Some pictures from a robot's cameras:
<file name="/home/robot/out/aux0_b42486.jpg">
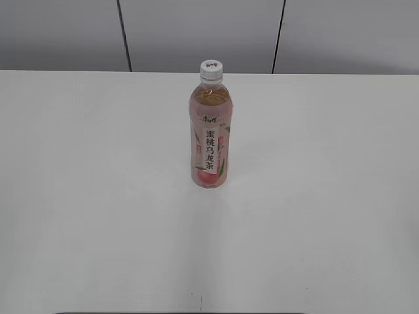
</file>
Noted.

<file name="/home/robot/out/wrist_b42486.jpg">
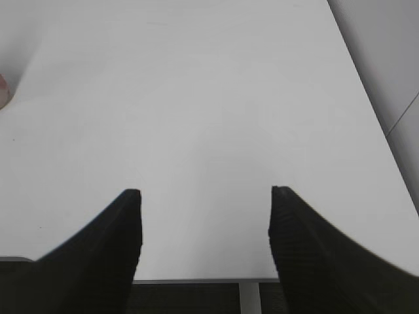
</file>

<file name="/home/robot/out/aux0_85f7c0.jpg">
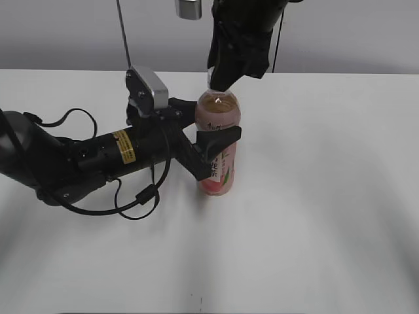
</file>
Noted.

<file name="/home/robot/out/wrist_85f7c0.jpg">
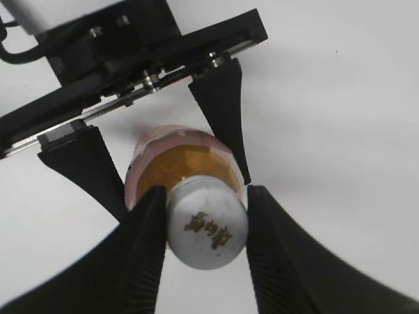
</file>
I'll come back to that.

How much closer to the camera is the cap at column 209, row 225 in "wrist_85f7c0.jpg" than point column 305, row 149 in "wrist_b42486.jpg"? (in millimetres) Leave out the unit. 309
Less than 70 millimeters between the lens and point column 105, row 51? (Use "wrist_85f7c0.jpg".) no
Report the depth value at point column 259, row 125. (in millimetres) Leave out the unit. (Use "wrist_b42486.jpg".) 438
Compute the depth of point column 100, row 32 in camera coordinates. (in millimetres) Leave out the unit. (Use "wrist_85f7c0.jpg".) 134
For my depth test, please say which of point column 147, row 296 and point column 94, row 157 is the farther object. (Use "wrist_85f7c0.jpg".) point column 94, row 157
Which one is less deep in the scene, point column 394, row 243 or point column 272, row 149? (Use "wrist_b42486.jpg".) point column 394, row 243
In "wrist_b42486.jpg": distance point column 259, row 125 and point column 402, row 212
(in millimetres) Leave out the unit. 197
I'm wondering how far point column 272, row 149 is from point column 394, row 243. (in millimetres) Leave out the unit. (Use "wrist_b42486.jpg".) 169
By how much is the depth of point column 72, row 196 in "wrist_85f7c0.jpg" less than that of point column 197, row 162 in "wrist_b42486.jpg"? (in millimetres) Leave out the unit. 92
